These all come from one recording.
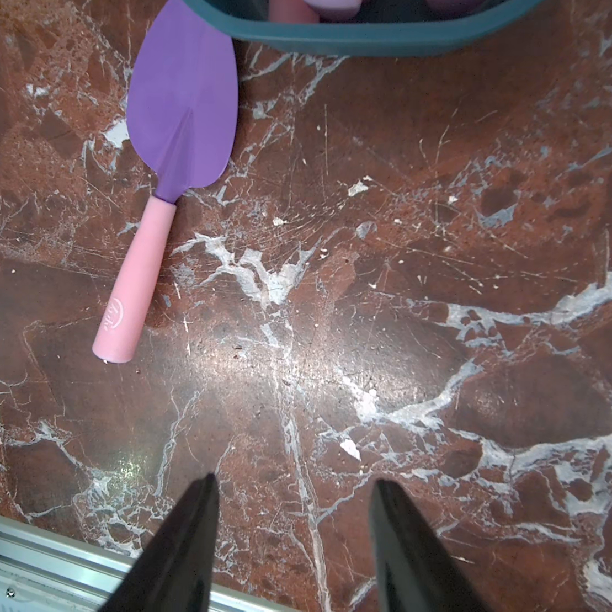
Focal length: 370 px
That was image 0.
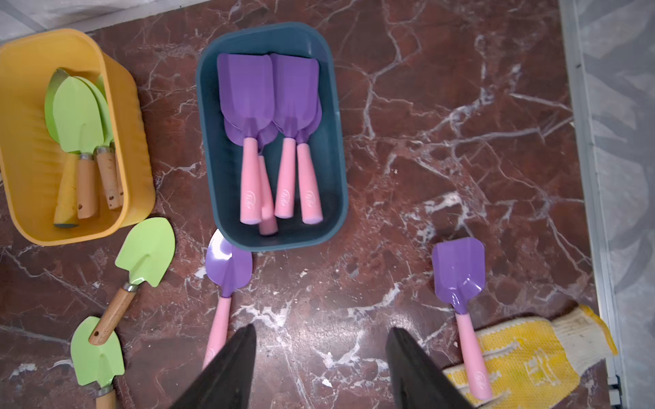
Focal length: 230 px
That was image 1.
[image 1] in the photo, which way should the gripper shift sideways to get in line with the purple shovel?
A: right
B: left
A
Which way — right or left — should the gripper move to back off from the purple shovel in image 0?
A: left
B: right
B
